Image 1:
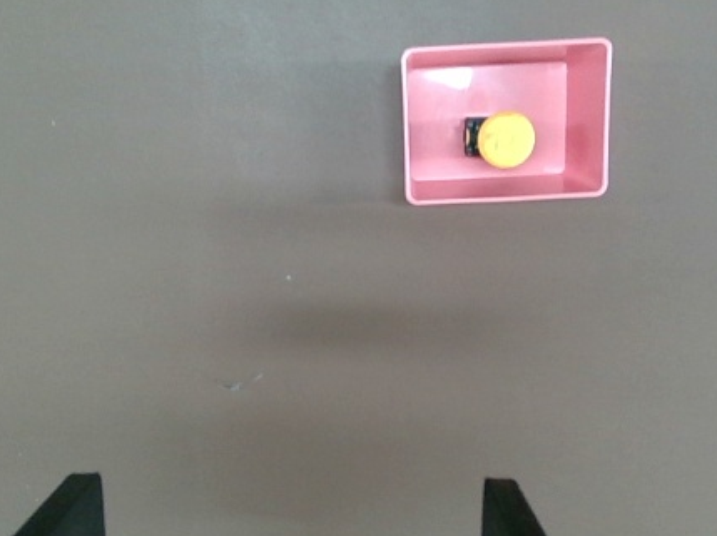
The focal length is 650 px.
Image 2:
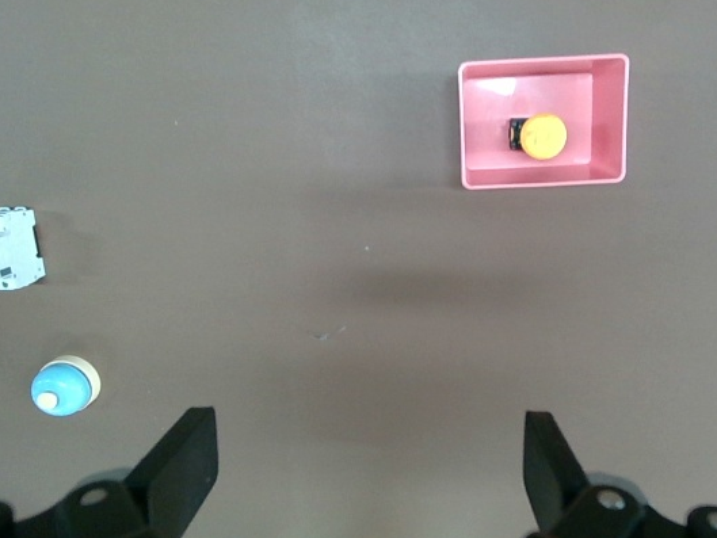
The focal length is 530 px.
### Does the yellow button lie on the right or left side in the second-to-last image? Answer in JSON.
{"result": "right"}

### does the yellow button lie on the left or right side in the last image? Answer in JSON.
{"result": "right"}

